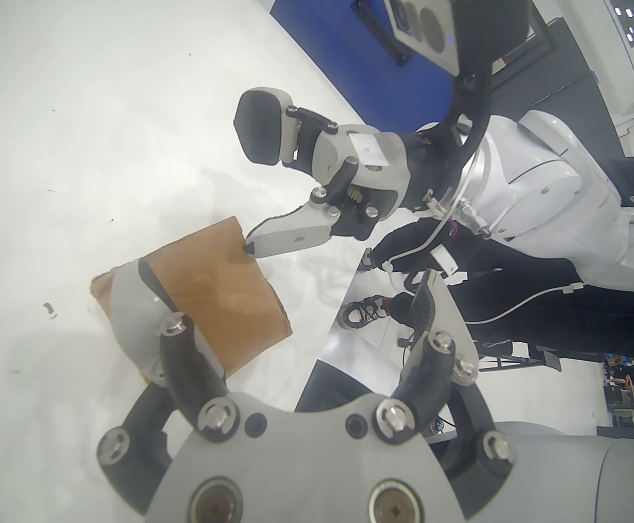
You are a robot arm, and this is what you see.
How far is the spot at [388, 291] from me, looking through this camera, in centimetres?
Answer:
I'd estimate 142 cm.
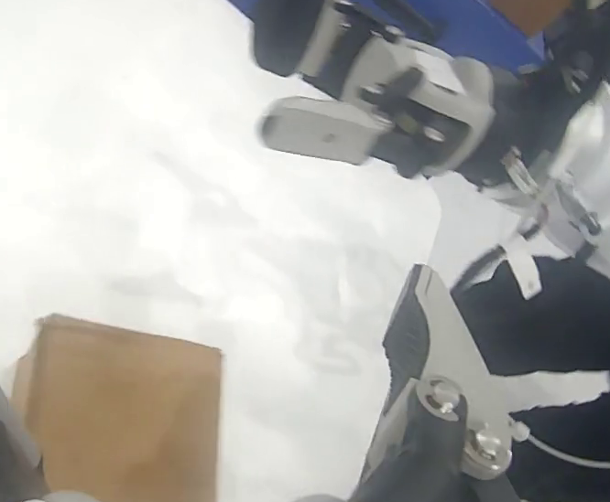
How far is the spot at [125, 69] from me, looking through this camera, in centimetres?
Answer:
I'd estimate 37 cm.
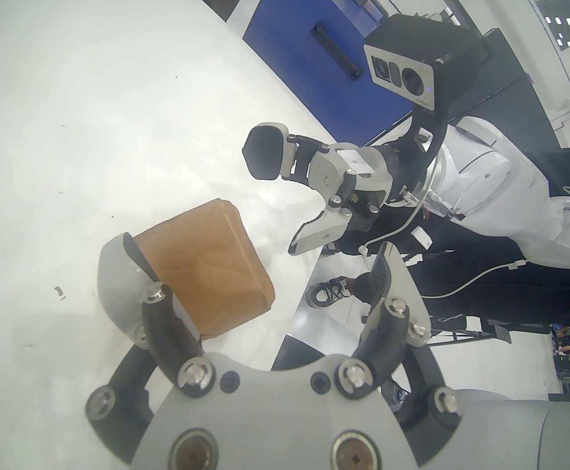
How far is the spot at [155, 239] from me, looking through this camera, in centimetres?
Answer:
I'd estimate 13 cm.
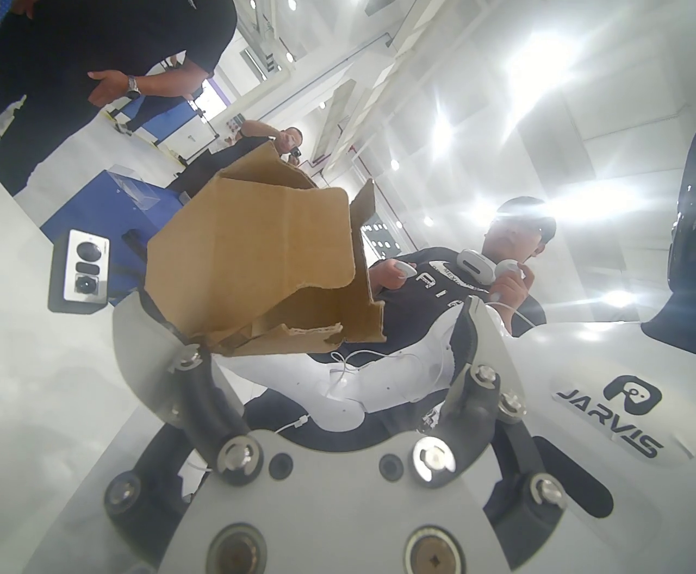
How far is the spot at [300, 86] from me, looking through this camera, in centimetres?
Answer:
I'd estimate 495 cm.
